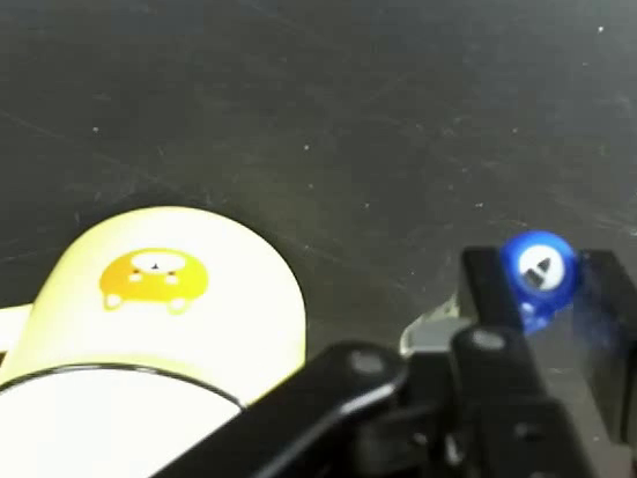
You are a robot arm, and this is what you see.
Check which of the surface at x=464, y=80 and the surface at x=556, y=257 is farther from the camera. surface at x=464, y=80
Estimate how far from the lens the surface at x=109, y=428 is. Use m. 0.220
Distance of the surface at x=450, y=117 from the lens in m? 0.264
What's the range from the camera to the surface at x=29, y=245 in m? 0.297
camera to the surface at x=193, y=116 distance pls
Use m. 0.267
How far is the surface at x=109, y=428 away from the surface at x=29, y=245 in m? 0.100
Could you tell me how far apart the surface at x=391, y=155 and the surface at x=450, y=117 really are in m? 0.023
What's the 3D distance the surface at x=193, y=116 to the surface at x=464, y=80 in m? 0.085
